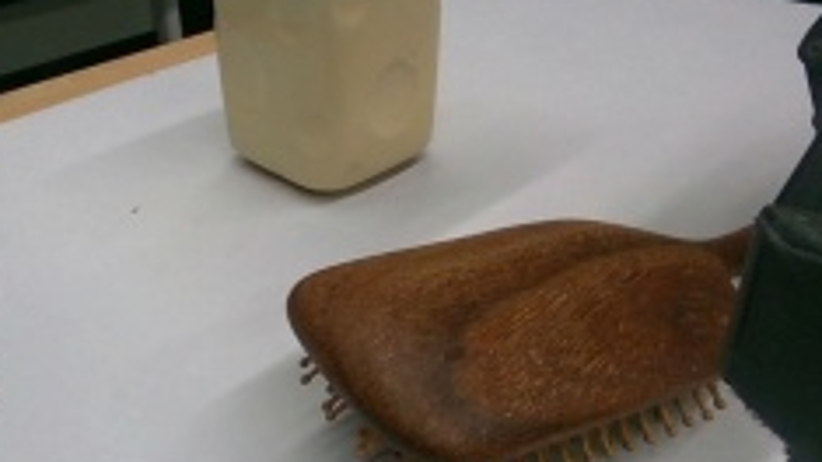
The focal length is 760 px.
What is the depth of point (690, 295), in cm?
21.3
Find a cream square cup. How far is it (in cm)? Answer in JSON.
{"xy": [330, 33], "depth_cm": 29.5}
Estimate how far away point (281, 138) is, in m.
0.338
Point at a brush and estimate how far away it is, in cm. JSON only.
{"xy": [519, 330], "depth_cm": 20.4}
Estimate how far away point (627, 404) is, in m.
0.194
